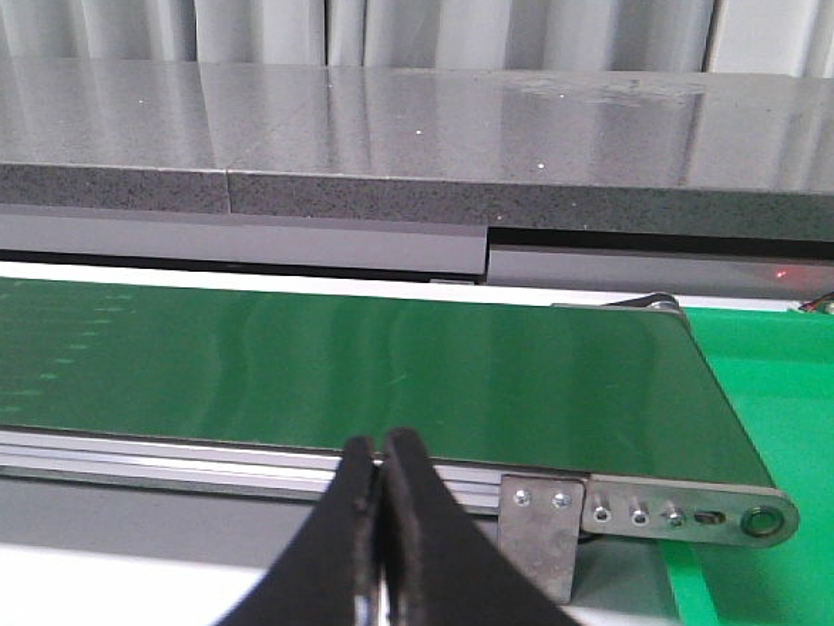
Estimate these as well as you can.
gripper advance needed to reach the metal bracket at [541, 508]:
14.8 cm
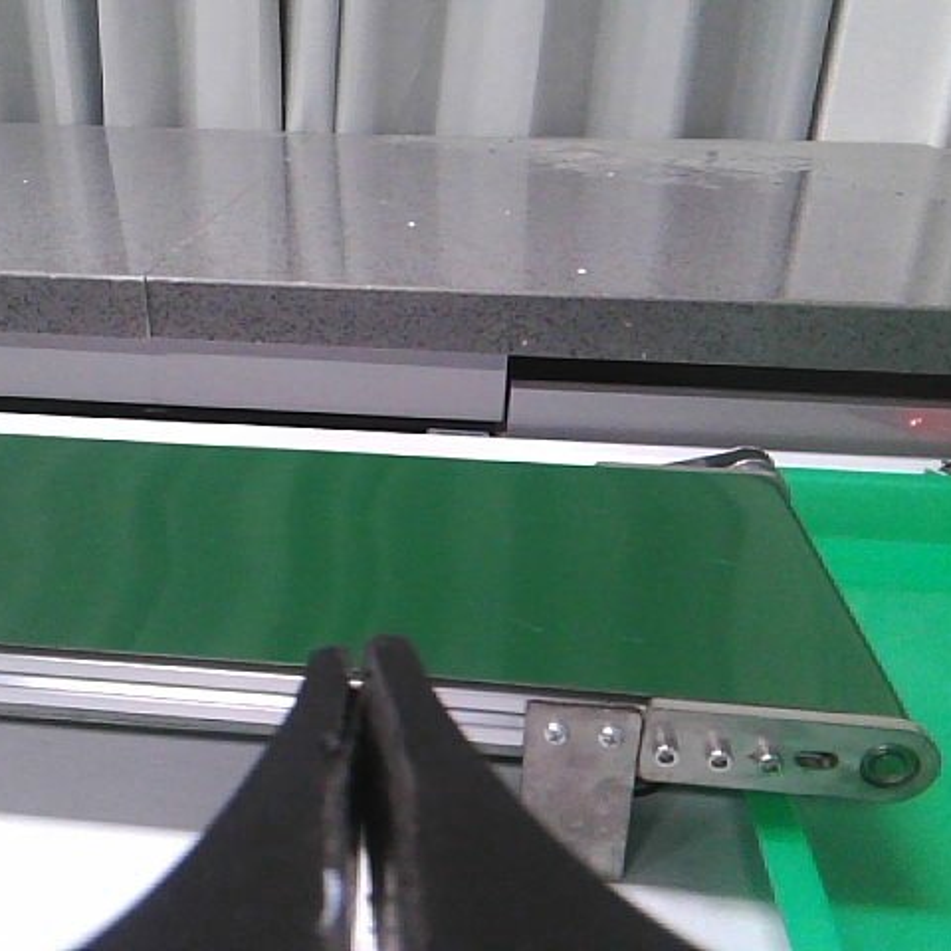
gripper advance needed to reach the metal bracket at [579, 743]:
14.9 cm
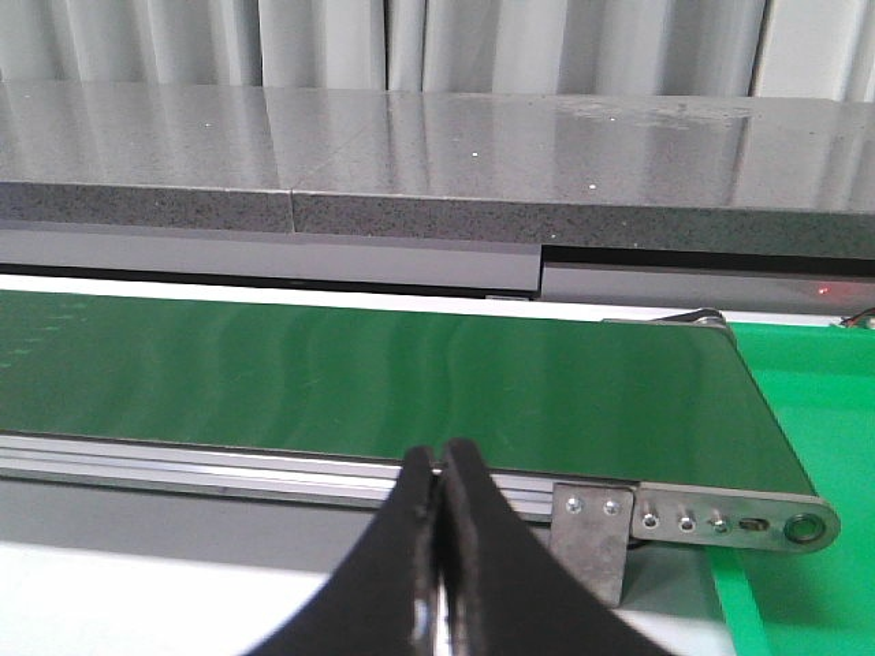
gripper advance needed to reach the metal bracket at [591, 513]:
14.8 cm
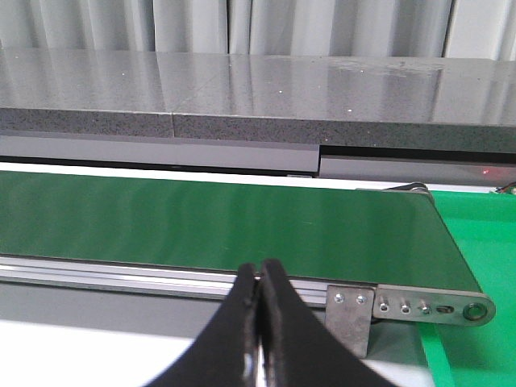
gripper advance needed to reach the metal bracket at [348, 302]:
14.9 cm
